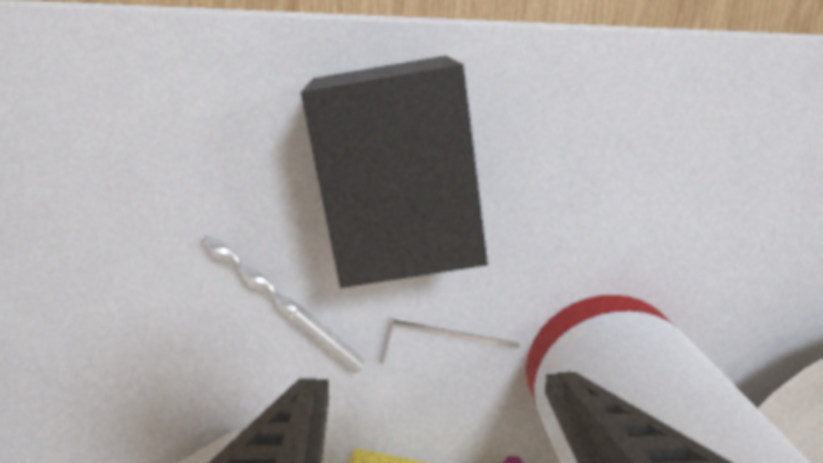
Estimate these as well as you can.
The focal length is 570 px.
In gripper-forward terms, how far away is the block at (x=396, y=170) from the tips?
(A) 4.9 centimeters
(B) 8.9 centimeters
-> B
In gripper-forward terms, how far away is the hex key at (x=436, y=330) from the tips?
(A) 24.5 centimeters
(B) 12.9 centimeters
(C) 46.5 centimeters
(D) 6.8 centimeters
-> B
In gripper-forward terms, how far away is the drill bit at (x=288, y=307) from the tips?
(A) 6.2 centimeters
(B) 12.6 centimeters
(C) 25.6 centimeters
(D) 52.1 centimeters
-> B
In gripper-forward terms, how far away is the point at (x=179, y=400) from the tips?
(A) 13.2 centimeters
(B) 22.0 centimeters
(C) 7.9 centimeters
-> A
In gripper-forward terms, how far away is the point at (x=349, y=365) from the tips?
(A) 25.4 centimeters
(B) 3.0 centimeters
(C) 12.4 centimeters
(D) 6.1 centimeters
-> C
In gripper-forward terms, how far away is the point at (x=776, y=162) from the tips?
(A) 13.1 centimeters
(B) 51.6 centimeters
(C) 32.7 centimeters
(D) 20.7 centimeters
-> A
